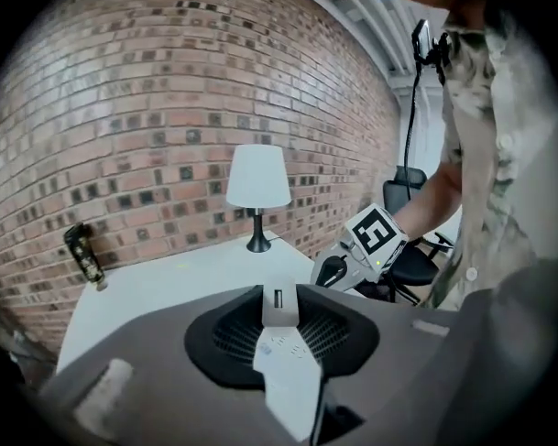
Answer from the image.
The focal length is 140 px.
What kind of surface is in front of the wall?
A white tabletop
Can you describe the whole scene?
A lamp stands on a mostly empty white table against a brick wall, with a dark patterned object near the table's left side. On the right, a person in a light patterned shirt has an arm near a white device bearing a black-and-white square marker, and a black office chair is behind. Parts of a gripper fill the bottom of the view.
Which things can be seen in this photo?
A table lamp, a white table, a brick wall, a black office chair, a dark patterned object, a person in a patterned shirt and gripper parts are in view.
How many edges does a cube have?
Twelve
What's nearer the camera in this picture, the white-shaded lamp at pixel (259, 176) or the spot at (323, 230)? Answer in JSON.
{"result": "white-shaded lamp at pixel (259, 176)"}
